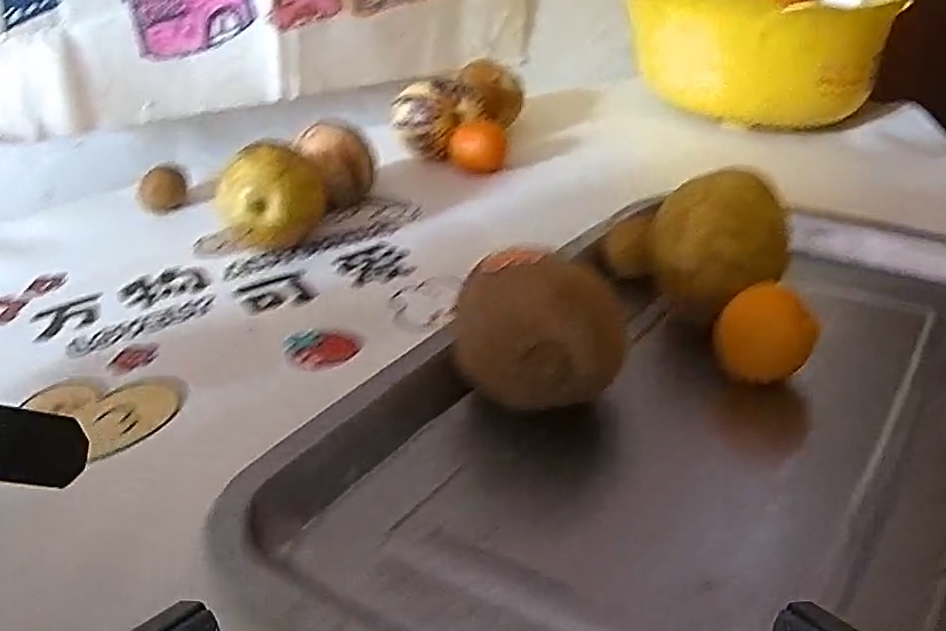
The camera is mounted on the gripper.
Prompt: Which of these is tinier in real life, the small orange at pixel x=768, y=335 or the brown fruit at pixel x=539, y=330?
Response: the small orange

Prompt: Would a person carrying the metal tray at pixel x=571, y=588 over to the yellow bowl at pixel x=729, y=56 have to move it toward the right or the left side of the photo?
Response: right

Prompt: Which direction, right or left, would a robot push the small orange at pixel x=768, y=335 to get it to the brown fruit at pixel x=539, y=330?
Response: left

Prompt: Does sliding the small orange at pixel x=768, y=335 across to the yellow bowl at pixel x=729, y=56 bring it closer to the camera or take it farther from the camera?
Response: farther

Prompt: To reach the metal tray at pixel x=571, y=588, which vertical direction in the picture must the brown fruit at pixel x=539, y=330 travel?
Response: down

